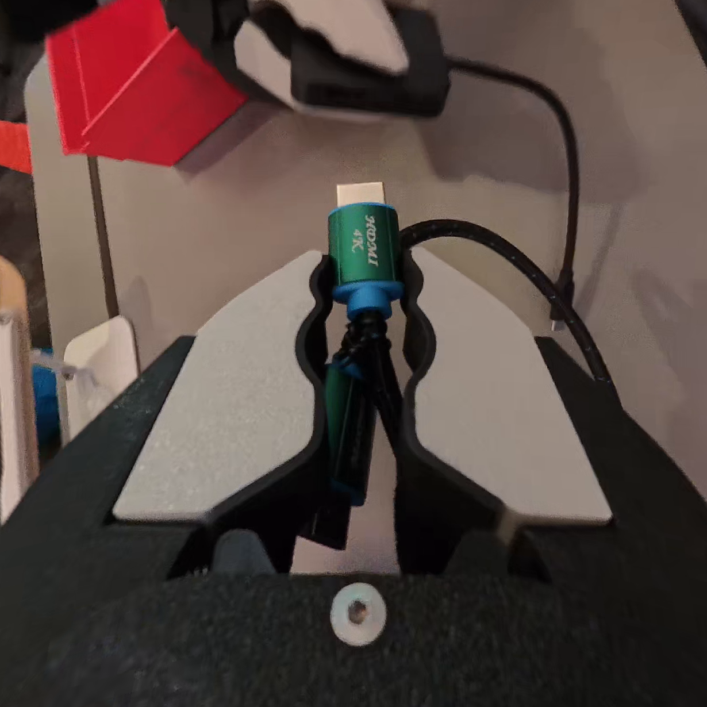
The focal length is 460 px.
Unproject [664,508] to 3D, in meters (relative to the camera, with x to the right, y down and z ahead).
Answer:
(0.042, 0.021, 0.065)

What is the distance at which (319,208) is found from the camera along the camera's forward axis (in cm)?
37.1

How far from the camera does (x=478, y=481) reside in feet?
0.226

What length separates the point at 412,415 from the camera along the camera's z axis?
78 millimetres

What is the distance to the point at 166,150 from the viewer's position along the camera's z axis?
44.6 centimetres

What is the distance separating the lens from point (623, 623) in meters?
0.052

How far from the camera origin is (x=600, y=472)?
0.070 m

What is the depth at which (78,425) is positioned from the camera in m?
0.610

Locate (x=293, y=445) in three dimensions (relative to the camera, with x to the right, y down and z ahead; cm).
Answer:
(-0.9, 1.4, 7.4)

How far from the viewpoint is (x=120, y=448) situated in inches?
2.95

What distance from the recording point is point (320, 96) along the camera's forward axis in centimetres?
16.4

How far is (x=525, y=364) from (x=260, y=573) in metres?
0.057

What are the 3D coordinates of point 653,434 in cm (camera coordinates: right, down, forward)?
(15.9, 4.1, 24.8)
